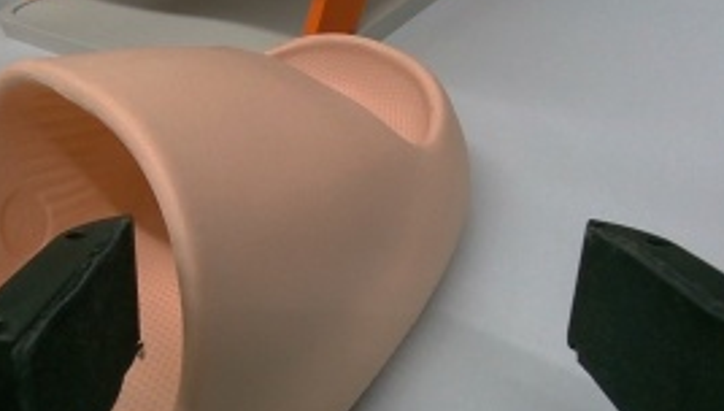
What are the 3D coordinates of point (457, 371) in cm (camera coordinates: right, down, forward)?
(2.4, 4.3, 15.4)

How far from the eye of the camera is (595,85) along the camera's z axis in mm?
257

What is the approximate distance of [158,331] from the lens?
162mm

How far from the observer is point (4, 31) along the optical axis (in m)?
0.349

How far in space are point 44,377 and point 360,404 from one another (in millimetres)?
97

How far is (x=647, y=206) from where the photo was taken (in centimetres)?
19.9

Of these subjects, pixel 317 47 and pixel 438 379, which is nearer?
pixel 438 379

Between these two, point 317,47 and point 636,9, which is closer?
point 317,47

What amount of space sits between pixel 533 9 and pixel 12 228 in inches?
10.81

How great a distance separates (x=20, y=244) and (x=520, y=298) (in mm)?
139

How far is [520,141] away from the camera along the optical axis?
0.751 ft

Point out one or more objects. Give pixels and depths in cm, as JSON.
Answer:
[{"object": "white tabletop", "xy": [671, 85], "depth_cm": 25.3}, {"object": "soft pink foam slipper", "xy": [266, 233], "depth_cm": 11.2}]

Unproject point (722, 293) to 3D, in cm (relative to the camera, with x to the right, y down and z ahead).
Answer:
(4.4, 1.1, 7.7)

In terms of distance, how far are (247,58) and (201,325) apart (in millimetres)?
74

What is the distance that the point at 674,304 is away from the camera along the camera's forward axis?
3.16 inches

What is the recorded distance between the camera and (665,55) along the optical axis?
0.273m

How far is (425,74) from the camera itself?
0.635 feet

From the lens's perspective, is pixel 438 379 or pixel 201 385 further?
pixel 438 379
